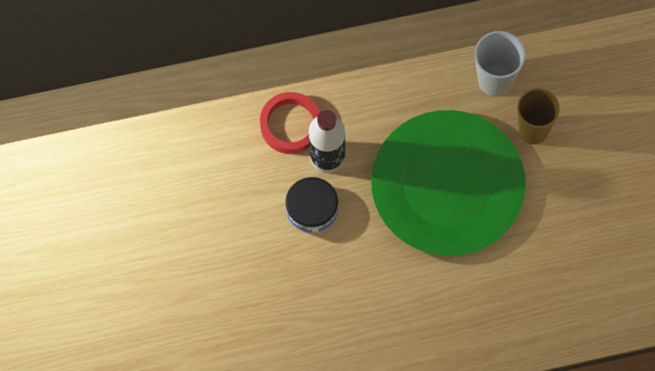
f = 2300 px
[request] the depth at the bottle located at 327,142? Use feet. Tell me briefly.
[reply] About 11.8 feet.
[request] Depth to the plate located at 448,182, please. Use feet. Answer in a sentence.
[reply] Its depth is about 12.2 feet.
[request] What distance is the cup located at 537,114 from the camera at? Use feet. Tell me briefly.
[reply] 12.2 feet.
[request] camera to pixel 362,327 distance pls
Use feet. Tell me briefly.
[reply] 11.9 feet from the camera.
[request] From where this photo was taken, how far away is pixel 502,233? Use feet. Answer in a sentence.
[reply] It's roughly 12.0 feet from the lens.
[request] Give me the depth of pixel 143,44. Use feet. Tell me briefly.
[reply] Approximately 14.4 feet.
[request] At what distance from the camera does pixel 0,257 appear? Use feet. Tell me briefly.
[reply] Looks like 12.1 feet.
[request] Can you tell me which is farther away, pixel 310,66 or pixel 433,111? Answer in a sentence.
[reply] That's pixel 310,66.
